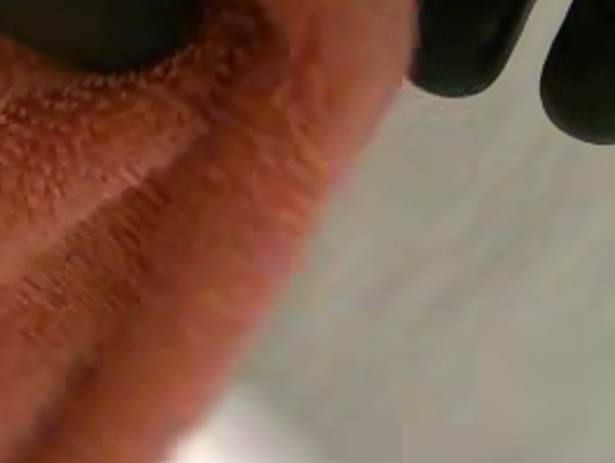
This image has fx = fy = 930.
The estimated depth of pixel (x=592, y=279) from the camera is 55.3 cm.
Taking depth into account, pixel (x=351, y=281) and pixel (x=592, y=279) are 15.1 cm apart.
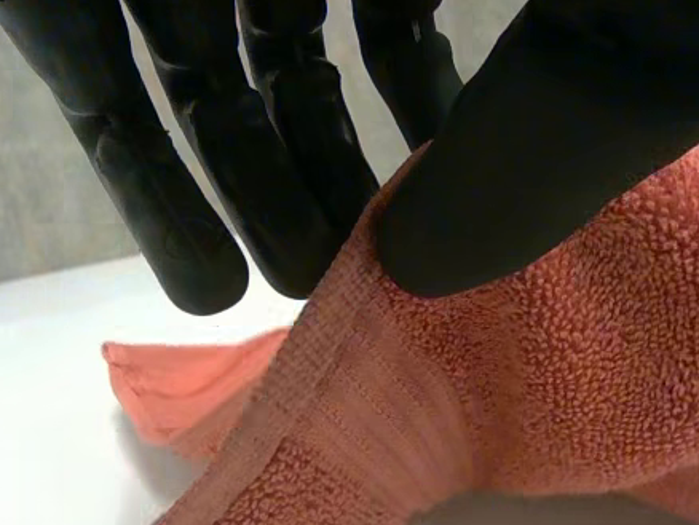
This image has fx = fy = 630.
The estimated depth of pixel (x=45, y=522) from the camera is 27.3 cm.
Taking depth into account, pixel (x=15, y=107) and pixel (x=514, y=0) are 52.5 cm apart.
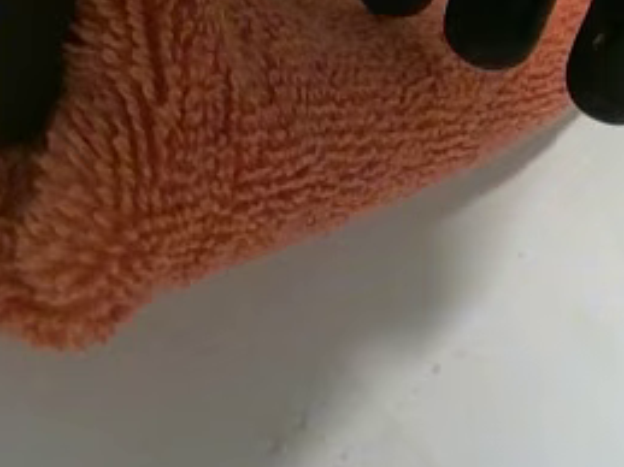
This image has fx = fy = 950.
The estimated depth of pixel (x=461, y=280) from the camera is 29.2 cm.
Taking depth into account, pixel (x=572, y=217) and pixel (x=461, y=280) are 6.6 cm apart.
